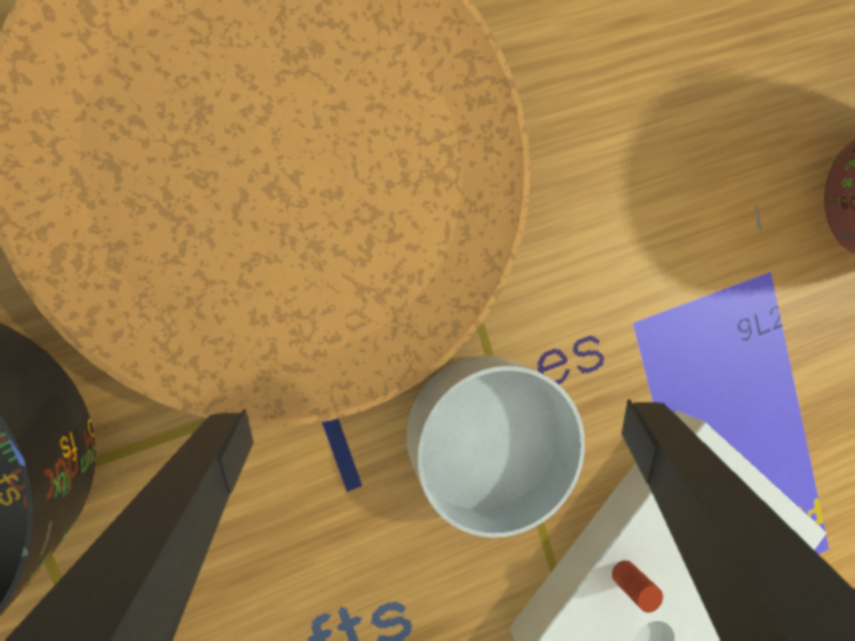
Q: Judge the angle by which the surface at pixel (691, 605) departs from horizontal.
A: roughly 0 degrees
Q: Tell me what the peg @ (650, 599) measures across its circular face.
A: roughly 0.9 centimeters
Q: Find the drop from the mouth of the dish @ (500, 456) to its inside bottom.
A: roughly 1.7 centimeters
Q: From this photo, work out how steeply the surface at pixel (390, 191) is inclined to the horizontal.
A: roughly 0 degrees
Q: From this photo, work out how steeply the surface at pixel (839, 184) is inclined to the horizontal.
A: roughly 71 degrees
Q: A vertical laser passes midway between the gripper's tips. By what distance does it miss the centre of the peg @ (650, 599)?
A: roughly 10.6 centimeters
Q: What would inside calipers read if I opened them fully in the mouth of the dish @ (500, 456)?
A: roughly 5.2 centimeters
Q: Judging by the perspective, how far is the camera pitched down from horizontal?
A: roughly 77 degrees
